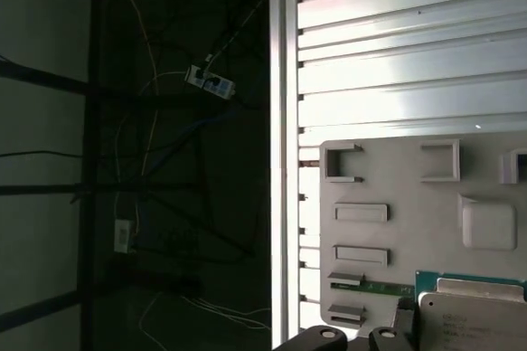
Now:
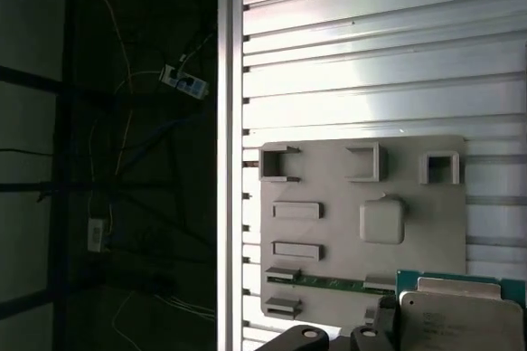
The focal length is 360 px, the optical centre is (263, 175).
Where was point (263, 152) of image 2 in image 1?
[326, 151]
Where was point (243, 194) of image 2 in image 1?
[299, 196]
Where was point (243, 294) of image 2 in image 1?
[300, 300]
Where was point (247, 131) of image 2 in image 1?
[302, 129]
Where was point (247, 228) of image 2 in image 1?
[303, 231]
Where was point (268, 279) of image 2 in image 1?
[332, 285]
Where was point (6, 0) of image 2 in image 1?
[36, 5]
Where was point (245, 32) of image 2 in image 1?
[299, 25]
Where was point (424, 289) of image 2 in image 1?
moved
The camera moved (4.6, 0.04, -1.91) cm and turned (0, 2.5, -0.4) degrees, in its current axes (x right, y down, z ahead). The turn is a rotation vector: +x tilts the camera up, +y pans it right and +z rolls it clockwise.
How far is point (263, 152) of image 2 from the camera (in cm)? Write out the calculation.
Same point in image 1: (326, 151)
Lens distortion: small
With the camera's turn undone = (326, 151) rotated by (0, -2.5, 0.4) degrees = (310, 152)
Parallax in x = 310 - 263 = 47 px
Pixels from centre = 310 - 263 = 47 px
Depth = (focal length * move right - pixels from centre * move ahead) / parallax = (360 * 4.6 - 47 * (-1.91)) / 47 = (1656 - (-89.77)) / 47 = 1745.77 / 47 = 37.1 cm
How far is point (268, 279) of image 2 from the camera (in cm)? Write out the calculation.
Same point in image 1: (332, 285)
Lens distortion: small
With the camera's turn undone = (332, 285) rotated by (0, -2.5, 0.4) degrees = (315, 285)
Parallax in x = 315 - 268 = 47 px
Pixels from centre = 315 - 263 = 52 px
Depth = (focal length * move right - pixels from centre * move ahead) / parallax = (360 * 4.6 - 52 * (-1.91)) / 47 = (1656 - (-99.32)) / 47 = 1755.32 / 47 = 37.3 cm
